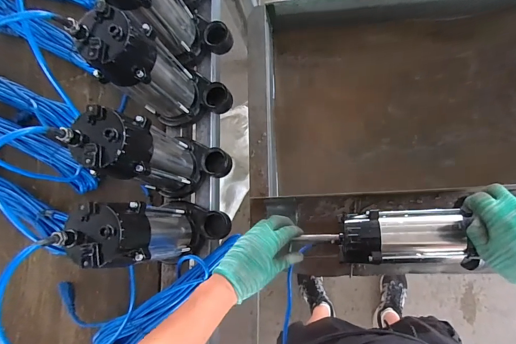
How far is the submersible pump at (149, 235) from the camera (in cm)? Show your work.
Edges: (50, 236), (228, 235)
Actual span ≈ 29.6 cm
Span in the image = √((228 - 50)² + (236 - 235)²) = 178 px
Focal length ≈ 300 px
Distance from the camera = focal length · actual span / span in the image = 300 · 29.6 / 178 = 49.9 cm
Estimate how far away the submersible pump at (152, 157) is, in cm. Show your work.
Edges: (59, 128), (222, 178)
Actual span ≈ 28.7 cm
Span in the image = √((222 - 59)² + (178 - 128)²) = 170 px
Distance from the camera = focal length · actual span / span in the image = 300 · 28.7 / 170 = 50.6 cm
